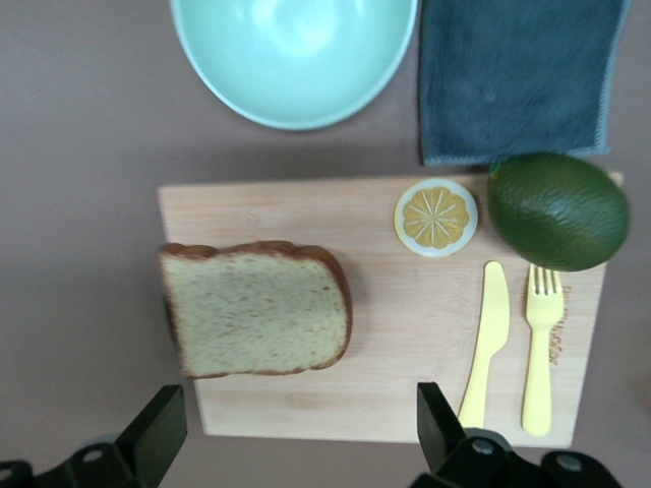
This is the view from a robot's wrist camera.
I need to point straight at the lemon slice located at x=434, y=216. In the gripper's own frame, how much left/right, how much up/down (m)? right by 0.088m, then up by 0.067m
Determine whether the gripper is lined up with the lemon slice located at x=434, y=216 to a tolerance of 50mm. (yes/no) no
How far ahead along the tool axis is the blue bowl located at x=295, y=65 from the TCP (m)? 0.115m
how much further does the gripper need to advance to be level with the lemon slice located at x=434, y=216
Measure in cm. 12.5cm
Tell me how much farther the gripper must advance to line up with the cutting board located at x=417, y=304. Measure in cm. 14.4cm
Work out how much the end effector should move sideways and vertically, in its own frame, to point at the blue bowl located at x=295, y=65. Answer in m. left by 0.009m, then up by 0.166m
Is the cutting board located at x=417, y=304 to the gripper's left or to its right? right
